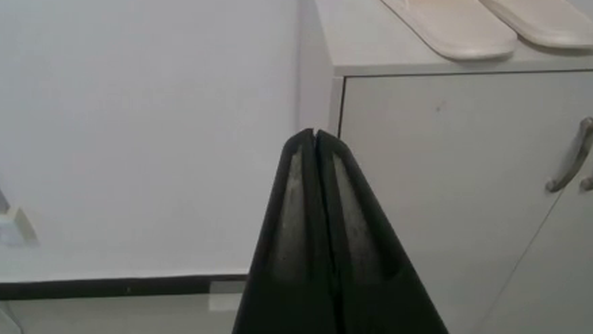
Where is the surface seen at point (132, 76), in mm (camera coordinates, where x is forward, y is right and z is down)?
(561, -214, -117)

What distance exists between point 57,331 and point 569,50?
898mm

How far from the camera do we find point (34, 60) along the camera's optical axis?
0.534 m

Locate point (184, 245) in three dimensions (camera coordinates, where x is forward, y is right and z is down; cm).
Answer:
(79.0, -20.4, 14.1)

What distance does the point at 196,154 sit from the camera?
0.653 meters

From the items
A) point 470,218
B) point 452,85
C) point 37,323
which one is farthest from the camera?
point 37,323

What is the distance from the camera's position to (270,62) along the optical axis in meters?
0.567

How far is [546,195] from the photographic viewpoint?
1.377 ft

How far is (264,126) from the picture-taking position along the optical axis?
630 mm

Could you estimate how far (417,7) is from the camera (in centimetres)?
35.1

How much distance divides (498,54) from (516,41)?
0.065ft

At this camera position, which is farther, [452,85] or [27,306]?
[27,306]

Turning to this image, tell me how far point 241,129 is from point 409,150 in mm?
321

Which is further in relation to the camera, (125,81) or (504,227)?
(125,81)

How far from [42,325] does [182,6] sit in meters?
0.671

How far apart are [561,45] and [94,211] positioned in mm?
673

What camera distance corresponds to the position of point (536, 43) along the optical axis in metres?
0.335

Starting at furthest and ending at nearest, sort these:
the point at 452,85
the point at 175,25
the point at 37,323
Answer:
the point at 37,323, the point at 175,25, the point at 452,85

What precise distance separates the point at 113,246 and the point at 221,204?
223 mm

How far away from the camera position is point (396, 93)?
322 mm

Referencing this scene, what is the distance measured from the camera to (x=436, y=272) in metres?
0.487

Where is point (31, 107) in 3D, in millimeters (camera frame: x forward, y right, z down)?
(575, -357, -80)

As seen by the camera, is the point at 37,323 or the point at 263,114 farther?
the point at 37,323
